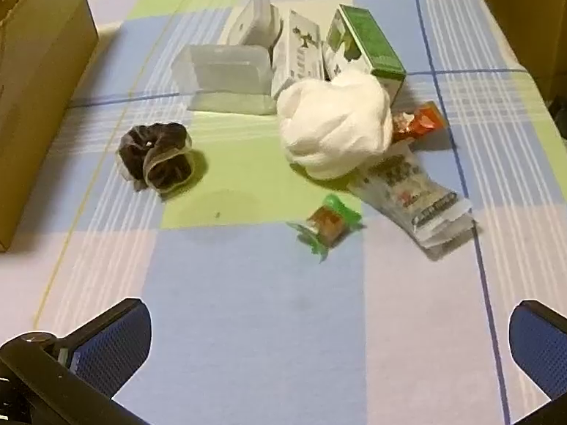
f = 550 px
Operator: Look at the white cloth at pixel (333, 127): is the red-orange packet to its left or its right in the photo?
a. left
b. right
Robot: b
Operator: Is the white cloth at pixel (333, 127) too wide for a 5 cm grip?
a. Yes
b. No
Robot: a
